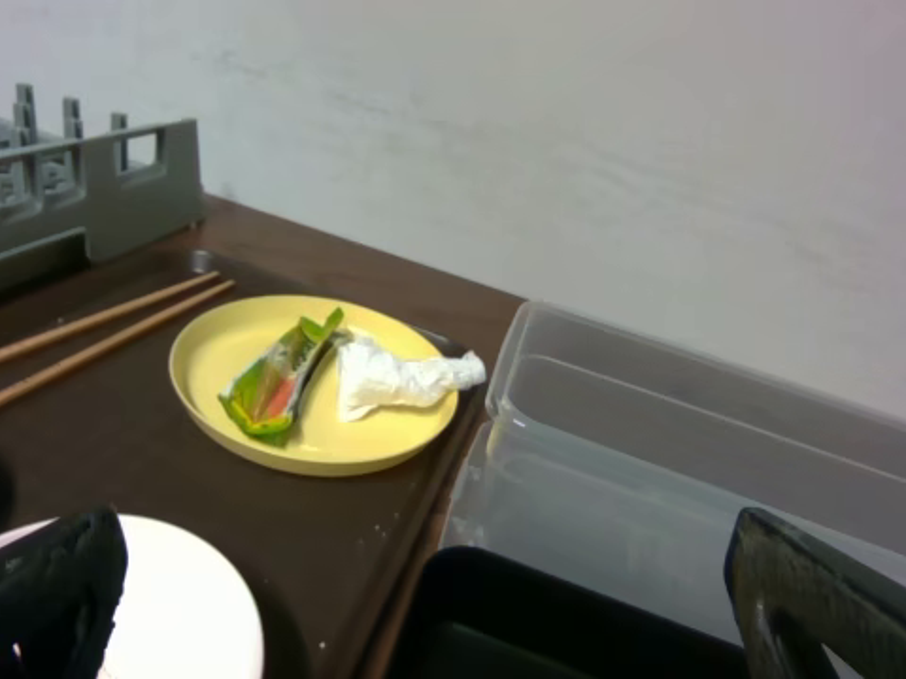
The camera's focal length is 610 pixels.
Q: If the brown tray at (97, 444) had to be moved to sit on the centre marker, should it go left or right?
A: right
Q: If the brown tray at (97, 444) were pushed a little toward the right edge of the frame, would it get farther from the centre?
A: no
